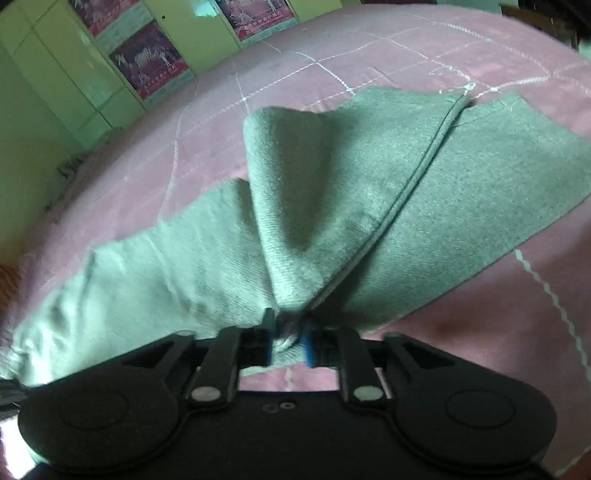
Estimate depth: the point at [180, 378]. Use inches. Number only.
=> 2.6
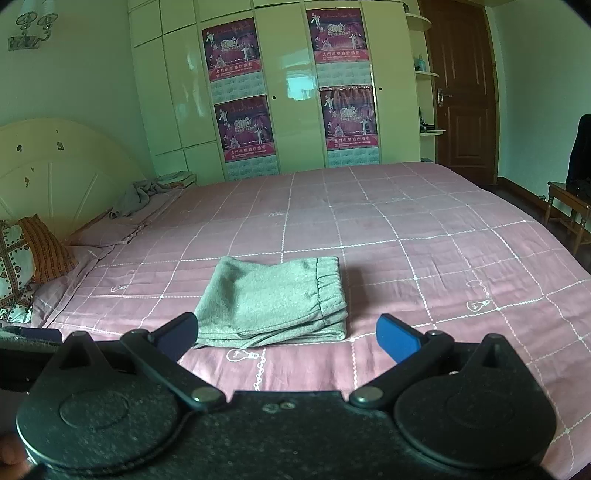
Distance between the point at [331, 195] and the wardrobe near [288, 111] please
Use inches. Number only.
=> 42.3
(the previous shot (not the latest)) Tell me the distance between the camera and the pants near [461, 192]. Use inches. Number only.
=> 6.4
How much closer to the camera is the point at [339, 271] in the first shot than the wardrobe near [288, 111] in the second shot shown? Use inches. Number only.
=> 64.9
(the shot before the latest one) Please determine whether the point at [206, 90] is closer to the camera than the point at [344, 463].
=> Nope.
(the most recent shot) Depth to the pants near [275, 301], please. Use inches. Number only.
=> 20.5
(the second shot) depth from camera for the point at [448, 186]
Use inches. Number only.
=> 39.6
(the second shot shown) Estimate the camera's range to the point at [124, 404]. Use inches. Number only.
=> 1.8
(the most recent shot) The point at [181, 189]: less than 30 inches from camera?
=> Nope.
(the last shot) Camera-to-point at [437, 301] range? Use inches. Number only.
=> 19.0
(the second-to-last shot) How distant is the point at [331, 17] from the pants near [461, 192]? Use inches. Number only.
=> 41.7
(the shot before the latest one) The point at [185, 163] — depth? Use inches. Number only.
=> 16.0
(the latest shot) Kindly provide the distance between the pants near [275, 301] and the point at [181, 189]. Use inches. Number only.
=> 49.4
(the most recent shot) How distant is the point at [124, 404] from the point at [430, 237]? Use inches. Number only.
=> 30.3
